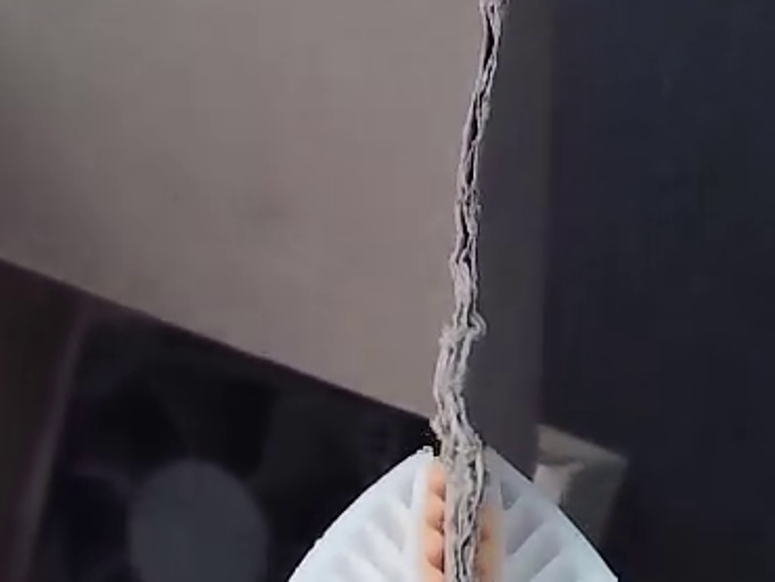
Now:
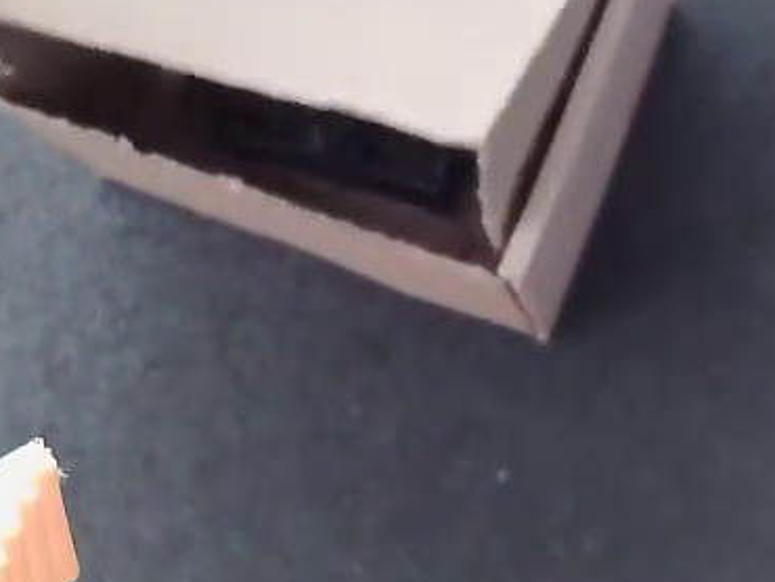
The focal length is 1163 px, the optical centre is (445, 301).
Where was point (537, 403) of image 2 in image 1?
out of view
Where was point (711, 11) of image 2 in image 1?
[667, 491]
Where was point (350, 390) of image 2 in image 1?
out of view
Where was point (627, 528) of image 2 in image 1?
out of view
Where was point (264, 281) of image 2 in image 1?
out of view
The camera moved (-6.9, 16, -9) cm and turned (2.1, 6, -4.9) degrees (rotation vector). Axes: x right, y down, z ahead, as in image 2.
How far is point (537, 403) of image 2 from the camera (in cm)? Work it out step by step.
Match in image 1: out of view, so can't triangulate
Estimated depth ≈ 35.7 cm
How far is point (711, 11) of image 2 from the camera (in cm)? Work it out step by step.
Match in image 1: (667, 491)
Lens distortion: too large to triangulate
Estimated depth ≈ 37.3 cm
